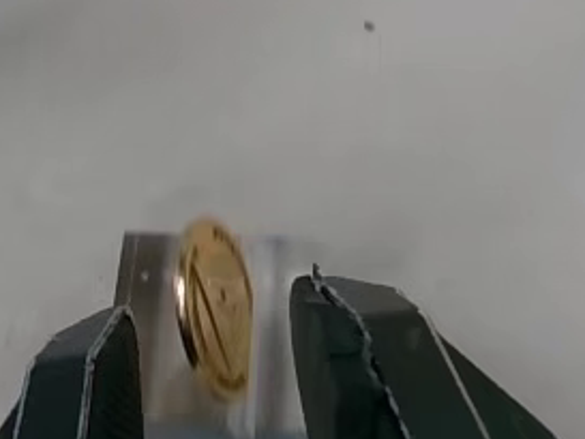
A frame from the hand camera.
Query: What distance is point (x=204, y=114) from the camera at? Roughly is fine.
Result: Looks like 153 mm.
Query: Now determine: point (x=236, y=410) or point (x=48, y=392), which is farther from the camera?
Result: The farther one is point (x=236, y=410).
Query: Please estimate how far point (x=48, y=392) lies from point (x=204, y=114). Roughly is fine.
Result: My estimate is 86 mm.
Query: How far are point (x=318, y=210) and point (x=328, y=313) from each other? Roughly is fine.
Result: About 59 mm apart.
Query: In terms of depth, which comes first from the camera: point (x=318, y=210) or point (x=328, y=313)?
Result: Point (x=328, y=313) is nearer.
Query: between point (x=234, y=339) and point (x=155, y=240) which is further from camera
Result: Farther: point (x=155, y=240)
